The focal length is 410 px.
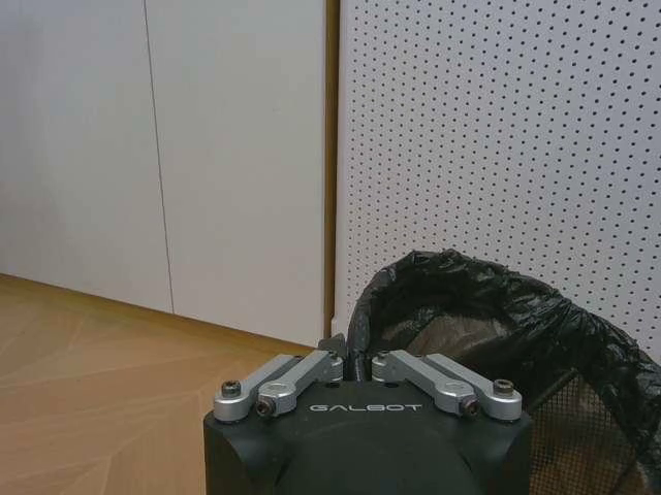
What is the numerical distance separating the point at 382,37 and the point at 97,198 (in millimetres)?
765

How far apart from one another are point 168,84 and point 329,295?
54.5 cm

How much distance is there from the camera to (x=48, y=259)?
44.00 inches

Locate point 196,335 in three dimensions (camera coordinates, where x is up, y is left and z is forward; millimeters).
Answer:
(-204, 338, 1017)

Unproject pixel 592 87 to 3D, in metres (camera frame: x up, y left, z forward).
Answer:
(0.229, -0.355, 0.549)

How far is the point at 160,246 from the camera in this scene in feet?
3.103

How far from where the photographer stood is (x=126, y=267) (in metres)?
1.006

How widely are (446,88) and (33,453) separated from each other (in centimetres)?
86.5

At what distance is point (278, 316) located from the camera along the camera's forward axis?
0.858 m

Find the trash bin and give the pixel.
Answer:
(485, 308)

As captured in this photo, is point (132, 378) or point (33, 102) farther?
point (33, 102)

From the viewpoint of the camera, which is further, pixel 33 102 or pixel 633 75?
pixel 33 102

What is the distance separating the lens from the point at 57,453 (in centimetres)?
63.6

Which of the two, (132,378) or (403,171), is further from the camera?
(132,378)

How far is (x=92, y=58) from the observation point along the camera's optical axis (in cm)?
88.9

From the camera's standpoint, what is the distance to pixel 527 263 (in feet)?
2.087

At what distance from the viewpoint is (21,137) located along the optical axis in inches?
40.98

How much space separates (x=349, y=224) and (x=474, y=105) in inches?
11.38
